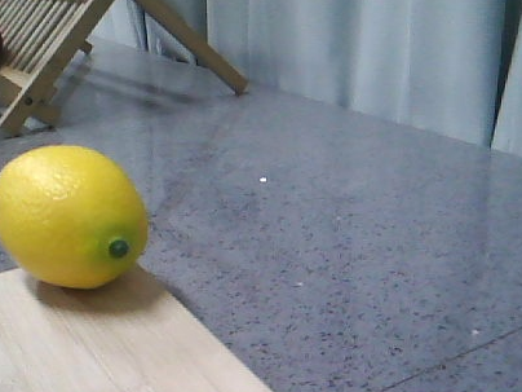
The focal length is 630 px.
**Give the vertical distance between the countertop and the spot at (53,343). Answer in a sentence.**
Measured up from the countertop, the spot at (53,343) is at 1.9 centimeters.

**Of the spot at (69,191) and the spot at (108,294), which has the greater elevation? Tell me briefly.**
The one that's higher is the spot at (69,191).

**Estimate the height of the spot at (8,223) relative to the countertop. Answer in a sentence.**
Relative to the countertop, the height of the spot at (8,223) is 5.9 centimeters.

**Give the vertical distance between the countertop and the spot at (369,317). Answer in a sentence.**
Measured up from the countertop, the spot at (369,317) is at 0.0 centimeters.

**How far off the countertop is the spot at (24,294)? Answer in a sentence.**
Measured up from the countertop, the spot at (24,294) is at 2.0 centimeters.

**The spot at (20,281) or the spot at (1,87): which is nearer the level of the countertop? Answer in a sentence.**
Of the spot at (20,281) and the spot at (1,87), the spot at (20,281) is lower.

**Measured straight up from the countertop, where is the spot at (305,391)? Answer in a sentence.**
Relative to the countertop, the height of the spot at (305,391) is 0.0 centimeters.

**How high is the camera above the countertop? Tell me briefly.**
The camera is 16.6 centimeters above the countertop.

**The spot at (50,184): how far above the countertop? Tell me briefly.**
The spot at (50,184) is 7.6 centimeters above the countertop.

